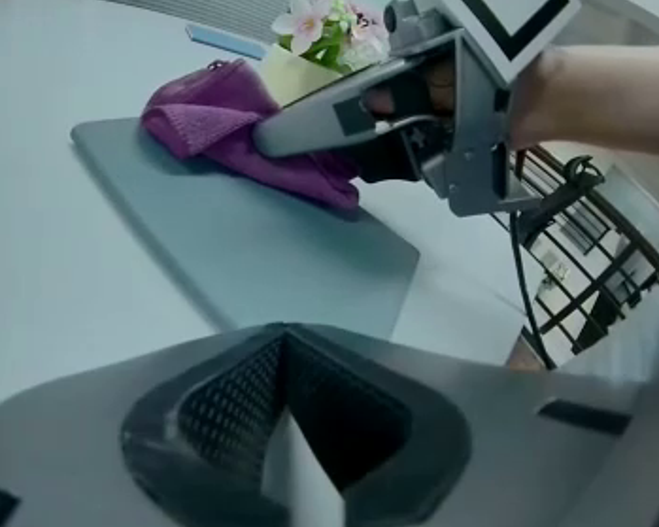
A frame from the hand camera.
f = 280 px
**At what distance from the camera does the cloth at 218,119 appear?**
0.147 m from the camera.

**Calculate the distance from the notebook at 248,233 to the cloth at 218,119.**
Estimated: 0.073 m.

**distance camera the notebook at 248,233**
Estimated at 0.153 m.

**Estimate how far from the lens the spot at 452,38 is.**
0.098 m, roughly.

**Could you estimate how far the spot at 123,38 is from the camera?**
About 0.269 m.

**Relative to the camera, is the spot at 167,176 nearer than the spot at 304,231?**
Yes.

